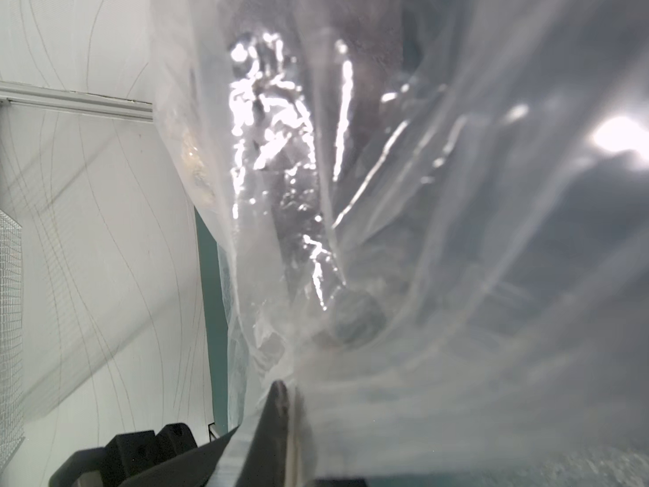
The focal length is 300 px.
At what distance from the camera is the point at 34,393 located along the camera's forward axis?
1.666 feet

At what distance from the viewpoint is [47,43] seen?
48.3 cm

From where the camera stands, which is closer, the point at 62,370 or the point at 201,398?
the point at 62,370

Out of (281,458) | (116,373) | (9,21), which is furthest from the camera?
(116,373)

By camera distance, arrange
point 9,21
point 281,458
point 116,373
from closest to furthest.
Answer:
point 281,458 < point 9,21 < point 116,373

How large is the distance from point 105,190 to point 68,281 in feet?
0.655

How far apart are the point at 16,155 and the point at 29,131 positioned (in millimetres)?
57

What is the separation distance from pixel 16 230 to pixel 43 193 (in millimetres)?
86

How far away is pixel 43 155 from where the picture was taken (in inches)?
21.85

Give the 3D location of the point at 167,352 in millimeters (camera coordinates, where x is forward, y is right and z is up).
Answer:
(653, -364, -234)

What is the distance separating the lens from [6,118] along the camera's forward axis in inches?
20.62

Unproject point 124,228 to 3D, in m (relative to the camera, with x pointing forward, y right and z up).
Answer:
(0.631, -0.461, 0.031)

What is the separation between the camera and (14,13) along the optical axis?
1.387 feet

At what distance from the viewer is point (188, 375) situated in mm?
673

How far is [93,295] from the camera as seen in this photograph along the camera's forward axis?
57.9 cm

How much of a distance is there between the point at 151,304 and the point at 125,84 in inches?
18.79

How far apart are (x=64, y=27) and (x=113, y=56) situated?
0.087 m

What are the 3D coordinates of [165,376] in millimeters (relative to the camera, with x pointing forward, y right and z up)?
(644, -363, -281)

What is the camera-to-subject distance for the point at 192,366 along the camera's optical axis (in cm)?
68.1

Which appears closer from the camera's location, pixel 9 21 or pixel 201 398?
pixel 9 21

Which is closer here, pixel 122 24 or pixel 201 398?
pixel 122 24

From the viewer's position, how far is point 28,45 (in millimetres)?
476

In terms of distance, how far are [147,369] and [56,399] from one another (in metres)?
0.163
